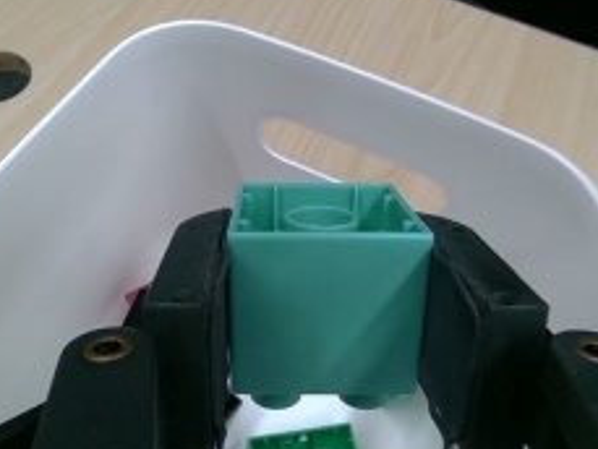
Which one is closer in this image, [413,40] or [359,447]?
[359,447]

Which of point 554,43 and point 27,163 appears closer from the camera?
point 27,163

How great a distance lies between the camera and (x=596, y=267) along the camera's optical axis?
18.0cm

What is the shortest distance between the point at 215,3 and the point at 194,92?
24.1 cm

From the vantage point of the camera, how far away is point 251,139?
0.820 ft

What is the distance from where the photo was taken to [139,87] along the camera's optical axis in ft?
0.703

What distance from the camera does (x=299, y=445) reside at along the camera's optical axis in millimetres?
250

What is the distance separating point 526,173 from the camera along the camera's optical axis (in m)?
0.203

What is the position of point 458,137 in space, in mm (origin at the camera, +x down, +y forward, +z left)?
(-31, 205, -57)

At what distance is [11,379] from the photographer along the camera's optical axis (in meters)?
0.215

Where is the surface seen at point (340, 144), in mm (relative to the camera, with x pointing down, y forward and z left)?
(-53, 380, -27)

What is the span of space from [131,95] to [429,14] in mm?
321

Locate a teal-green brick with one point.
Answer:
[322,285]

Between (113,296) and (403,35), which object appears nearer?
(113,296)

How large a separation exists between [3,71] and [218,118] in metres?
0.241

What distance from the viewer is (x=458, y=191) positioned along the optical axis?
0.744ft

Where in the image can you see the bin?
(113, 155)

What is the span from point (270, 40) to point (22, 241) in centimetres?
11.2

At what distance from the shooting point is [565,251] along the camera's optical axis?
7.88 inches
